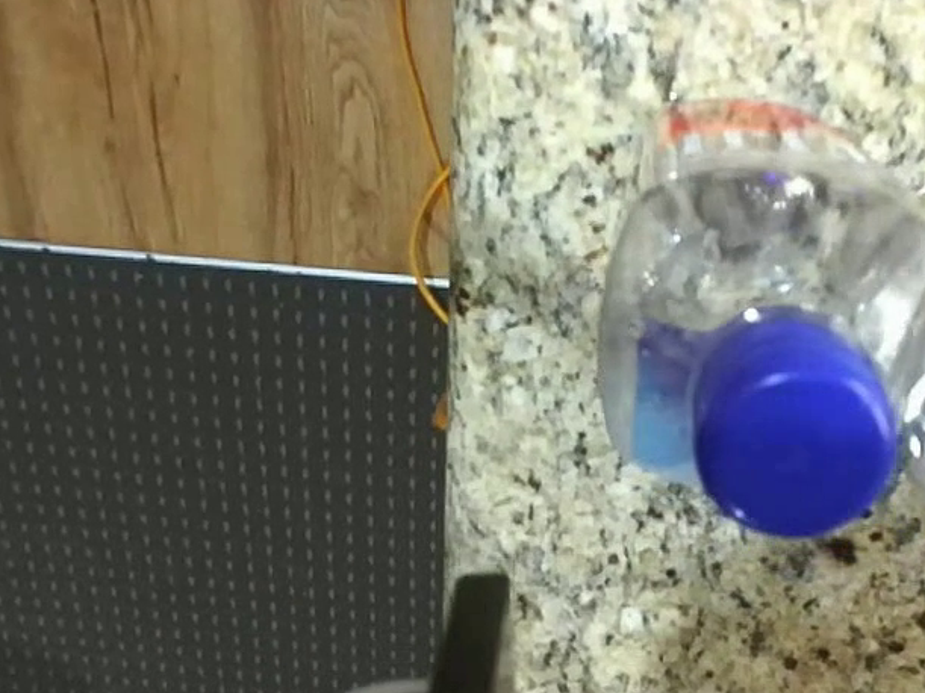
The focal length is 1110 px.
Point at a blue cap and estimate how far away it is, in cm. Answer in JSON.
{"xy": [791, 397], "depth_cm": 15.8}
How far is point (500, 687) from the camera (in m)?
0.131
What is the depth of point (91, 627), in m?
1.429
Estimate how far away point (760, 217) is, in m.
0.191
